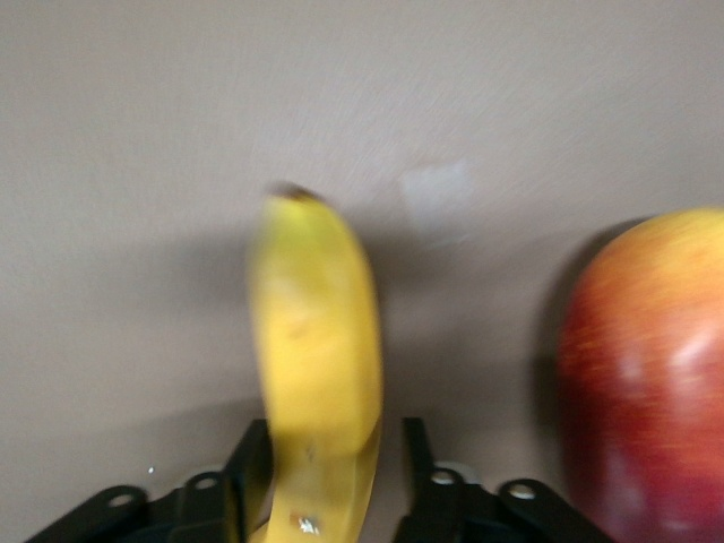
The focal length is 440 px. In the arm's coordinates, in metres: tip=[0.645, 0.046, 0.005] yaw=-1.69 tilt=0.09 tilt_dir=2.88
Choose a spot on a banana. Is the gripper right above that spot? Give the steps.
Banana: pixel (310, 277)
Going straight down, the gripper lands at: (338, 442)
Gap right in the image ~ -0.004 m
Gap up in the image ~ 0.067 m
Image right, in the arm's axes = (cos(yaw), sin(yaw)) = (cos(-1.69), sin(-1.69)) = (-0.119, -0.993)
Image up, in the arm's axes = (-sin(yaw), cos(yaw)) = (0.993, -0.119)
Move = gap right * image right + gap up * image up = -0.004 * (-0.119, -0.993) + 0.067 * (0.993, -0.119) = (0.067, -0.004) m
New position = tip + move = (0.645, 0.046) + (0.067, -0.004) = (0.712, 0.042) m
Length of the move = sqrt(0.067**2 + (-0.004)**2) = 0.067 m
Lined up (within 0.02 m)? 0.067 >= 0.02, so no
